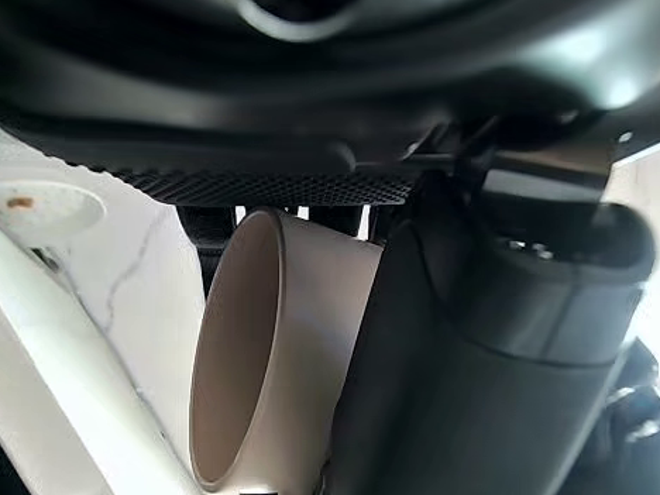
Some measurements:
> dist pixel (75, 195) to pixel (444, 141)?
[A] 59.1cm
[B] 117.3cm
A
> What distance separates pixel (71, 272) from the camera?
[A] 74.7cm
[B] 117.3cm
A
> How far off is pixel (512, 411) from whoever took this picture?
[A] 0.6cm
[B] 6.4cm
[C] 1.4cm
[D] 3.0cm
B
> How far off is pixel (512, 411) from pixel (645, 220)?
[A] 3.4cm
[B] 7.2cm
A
